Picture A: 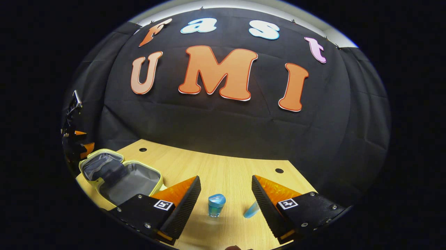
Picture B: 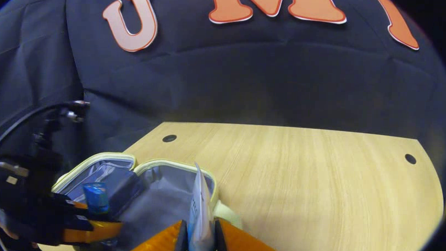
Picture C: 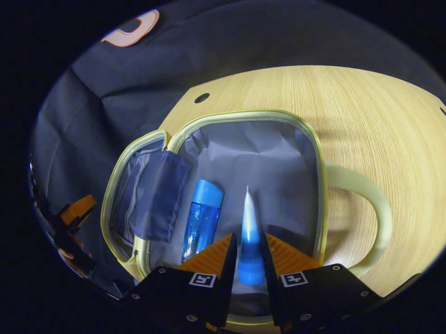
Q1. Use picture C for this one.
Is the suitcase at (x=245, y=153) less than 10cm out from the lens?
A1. no

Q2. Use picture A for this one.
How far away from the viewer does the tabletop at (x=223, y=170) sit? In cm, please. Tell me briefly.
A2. The scene depth at the tabletop at (x=223, y=170) is 53.9cm.

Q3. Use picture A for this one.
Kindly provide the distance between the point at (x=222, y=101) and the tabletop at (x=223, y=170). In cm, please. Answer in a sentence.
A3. The distance of the point at (x=222, y=101) from the tabletop at (x=223, y=170) is about 39.5cm.

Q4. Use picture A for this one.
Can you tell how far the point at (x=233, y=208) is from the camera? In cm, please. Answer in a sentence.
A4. Relative to the camera, the point at (x=233, y=208) sits at a depth of 30.3cm.

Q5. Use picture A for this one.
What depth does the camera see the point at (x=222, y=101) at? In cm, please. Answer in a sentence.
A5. The distance between the lens and the point at (x=222, y=101) is 54.9cm.

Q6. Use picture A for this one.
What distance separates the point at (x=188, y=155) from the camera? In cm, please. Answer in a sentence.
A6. The camera's distance to the point at (x=188, y=155) comes out to 62.9cm.

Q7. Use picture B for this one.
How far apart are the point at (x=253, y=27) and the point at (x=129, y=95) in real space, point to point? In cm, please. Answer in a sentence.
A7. From the point at (x=253, y=27) to the point at (x=129, y=95) it is 62.4cm.

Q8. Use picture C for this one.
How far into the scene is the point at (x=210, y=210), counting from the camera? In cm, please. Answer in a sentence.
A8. The estimated depth of the point at (x=210, y=210) from the camera is 18.6cm.

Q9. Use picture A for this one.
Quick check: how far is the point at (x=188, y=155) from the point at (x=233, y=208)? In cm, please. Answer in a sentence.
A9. In the real scene, the point at (x=188, y=155) and the point at (x=233, y=208) are separated by 43.1cm, point to point.

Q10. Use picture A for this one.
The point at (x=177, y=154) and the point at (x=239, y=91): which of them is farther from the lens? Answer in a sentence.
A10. Between the point at (x=239, y=91) and the point at (x=177, y=154), the one that lies farther from the camera is the point at (x=177, y=154).

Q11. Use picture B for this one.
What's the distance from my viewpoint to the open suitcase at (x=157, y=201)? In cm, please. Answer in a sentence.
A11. As far as I can tell, the open suitcase at (x=157, y=201) is 33.8cm from the camera.

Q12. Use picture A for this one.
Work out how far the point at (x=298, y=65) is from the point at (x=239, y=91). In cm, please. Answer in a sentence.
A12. Going straight from the point at (x=298, y=65) to the point at (x=239, y=91) covers 42.4cm.

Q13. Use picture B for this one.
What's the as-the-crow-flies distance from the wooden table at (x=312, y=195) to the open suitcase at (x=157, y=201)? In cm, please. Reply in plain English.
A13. Straight-line distance, the wooden table at (x=312, y=195) to the open suitcase at (x=157, y=201): 34.1cm.

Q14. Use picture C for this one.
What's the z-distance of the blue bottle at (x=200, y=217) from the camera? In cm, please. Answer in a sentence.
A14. The camera's distance to the blue bottle at (x=200, y=217) comes out to 17.8cm.

